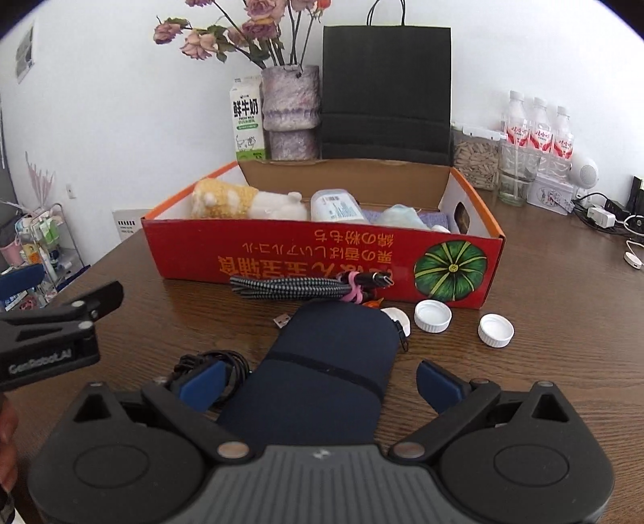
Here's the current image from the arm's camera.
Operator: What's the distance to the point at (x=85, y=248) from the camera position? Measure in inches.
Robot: About 50.8 in.
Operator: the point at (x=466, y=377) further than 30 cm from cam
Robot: No.
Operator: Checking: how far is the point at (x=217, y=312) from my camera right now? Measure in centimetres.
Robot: About 25.2 cm.
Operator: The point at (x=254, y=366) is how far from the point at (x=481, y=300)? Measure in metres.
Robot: About 0.193 m.
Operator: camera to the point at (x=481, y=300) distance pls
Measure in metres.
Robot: About 0.233 m.
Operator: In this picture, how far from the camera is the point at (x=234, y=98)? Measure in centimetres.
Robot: About 56.5 cm.
